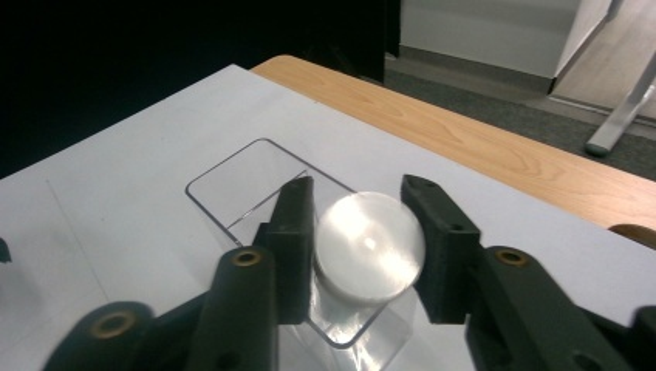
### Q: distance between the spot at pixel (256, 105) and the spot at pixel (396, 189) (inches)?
Roughly 9.2 in in a straight line.

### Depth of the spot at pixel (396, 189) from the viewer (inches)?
The spot at pixel (396, 189) sits about 12.2 in away.

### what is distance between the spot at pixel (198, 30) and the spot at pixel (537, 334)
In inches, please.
About 37.7 in apart.

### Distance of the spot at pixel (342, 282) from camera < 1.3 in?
no

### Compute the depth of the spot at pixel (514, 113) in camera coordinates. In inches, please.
Its depth is about 58.5 in.

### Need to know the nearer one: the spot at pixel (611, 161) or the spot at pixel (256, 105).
The spot at pixel (256, 105).

